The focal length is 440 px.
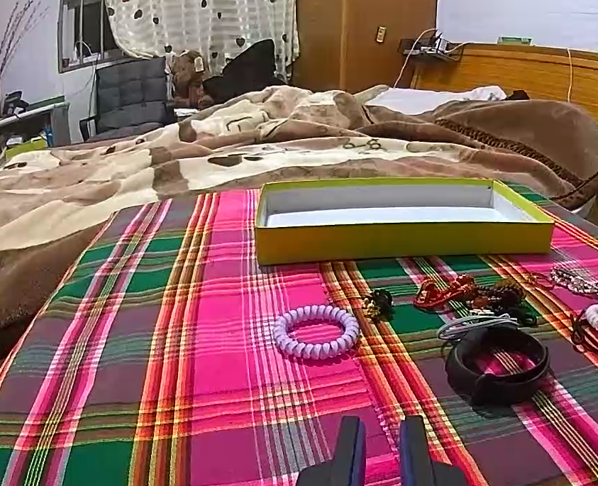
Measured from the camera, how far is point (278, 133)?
128.2 cm

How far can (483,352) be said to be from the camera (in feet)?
0.790

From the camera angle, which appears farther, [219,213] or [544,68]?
[544,68]

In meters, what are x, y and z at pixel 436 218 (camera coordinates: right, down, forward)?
(0.151, -0.030, 0.467)

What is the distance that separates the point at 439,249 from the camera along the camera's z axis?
37.4 cm

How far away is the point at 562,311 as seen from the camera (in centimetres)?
28.1

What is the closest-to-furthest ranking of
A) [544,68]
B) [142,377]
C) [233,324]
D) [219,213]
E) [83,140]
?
[142,377] < [233,324] < [219,213] < [544,68] < [83,140]

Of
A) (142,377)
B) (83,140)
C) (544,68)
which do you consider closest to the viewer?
(142,377)

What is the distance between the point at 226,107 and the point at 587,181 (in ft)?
4.111

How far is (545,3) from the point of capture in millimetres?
1427

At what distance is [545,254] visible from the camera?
0.375 m

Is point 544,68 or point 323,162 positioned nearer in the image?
point 323,162

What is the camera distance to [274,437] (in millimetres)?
196

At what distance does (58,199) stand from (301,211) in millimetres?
610

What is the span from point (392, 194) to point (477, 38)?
1.819 m

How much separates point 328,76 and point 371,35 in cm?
33.4

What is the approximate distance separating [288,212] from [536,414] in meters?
0.364

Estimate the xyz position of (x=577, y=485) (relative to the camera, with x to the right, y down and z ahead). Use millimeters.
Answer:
(121, 106, 142)

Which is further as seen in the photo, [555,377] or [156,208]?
[156,208]

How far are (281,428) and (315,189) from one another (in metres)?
0.340

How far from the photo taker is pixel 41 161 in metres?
1.299

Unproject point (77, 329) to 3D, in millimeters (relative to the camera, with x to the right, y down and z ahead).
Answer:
(-170, 57, 296)

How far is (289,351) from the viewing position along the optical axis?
10.02 inches
